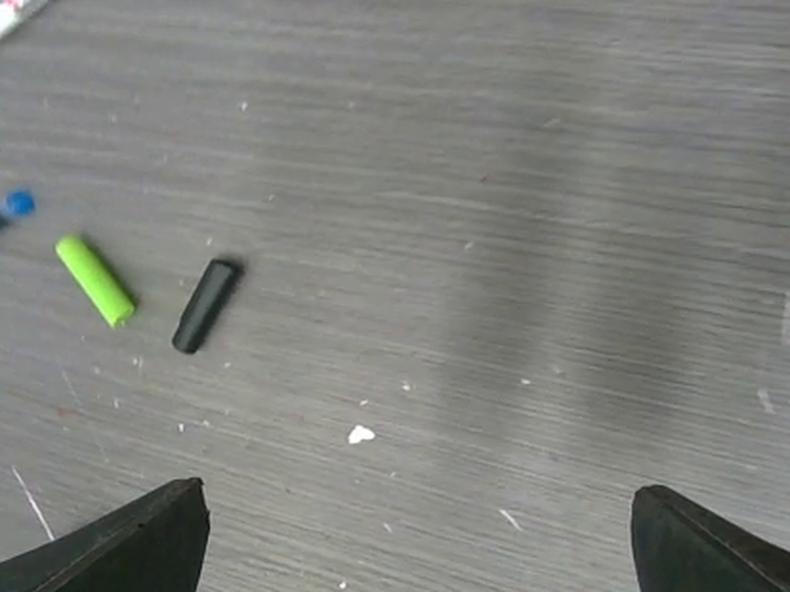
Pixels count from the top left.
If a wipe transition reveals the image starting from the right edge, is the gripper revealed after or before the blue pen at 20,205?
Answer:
before
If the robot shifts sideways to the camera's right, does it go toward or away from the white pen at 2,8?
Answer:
away from
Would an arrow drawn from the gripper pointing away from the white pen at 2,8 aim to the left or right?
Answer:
right
